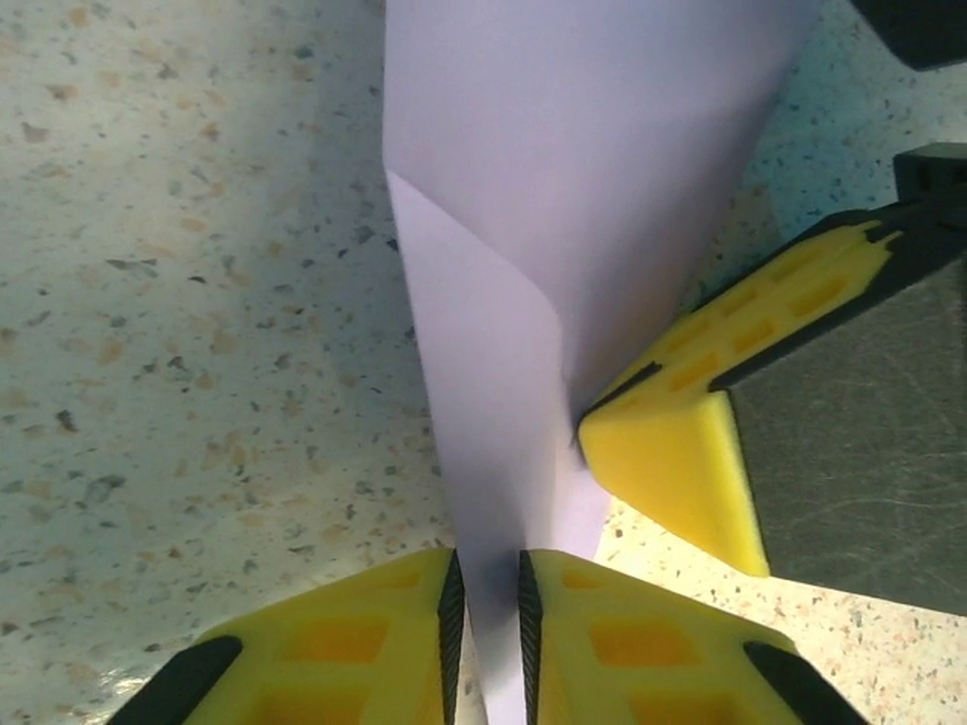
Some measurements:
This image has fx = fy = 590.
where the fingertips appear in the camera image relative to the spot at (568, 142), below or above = below
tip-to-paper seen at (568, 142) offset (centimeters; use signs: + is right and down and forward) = (1.5, -5.8, 6.0)
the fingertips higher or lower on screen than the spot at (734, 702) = higher
